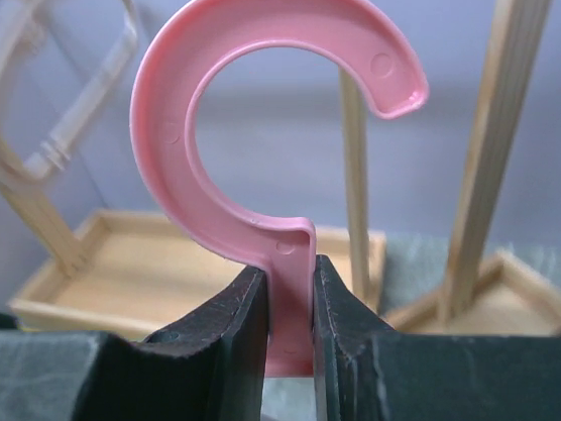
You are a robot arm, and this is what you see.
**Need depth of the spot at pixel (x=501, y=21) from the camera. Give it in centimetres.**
Roughly 29.7 cm.

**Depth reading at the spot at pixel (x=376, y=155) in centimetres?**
Its depth is about 62.6 cm.

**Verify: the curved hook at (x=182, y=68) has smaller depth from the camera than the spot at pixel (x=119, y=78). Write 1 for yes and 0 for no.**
1

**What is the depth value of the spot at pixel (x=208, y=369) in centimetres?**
Roughly 4.9 cm.

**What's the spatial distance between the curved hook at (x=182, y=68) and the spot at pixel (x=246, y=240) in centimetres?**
Around 5.0 cm, point to point.

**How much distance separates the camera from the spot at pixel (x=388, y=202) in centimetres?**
67.4 cm, roughly.

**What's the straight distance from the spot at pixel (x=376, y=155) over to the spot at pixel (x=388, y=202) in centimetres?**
About 9.4 cm apart.

